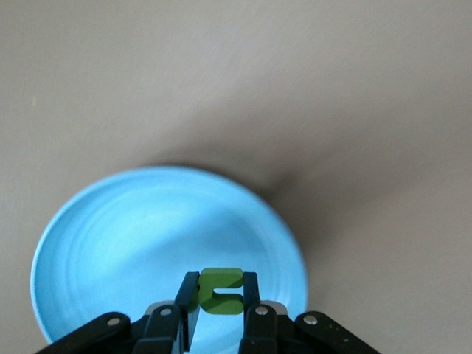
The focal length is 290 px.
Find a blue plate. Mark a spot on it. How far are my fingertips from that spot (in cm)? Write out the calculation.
Where the fingertips would meet: pixel (220, 288), depth ~ 16.4 cm
Blue plate: pixel (119, 248), depth ~ 21.4 cm
Ahead = object depth - fingertip depth = 21.4 - 16.4 = 5.0 cm
Right of the fingertips ~ -7.9 cm
Down from the fingertips ~ -1.1 cm
Distance = sqrt(ahead**2 + right**2 + down**2) = sqrt(5.0**2 + (-7.9)**2 + (-1.1)**2) = 9.4 cm
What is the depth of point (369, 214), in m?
0.22
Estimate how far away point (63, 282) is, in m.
0.21
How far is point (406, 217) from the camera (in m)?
0.22
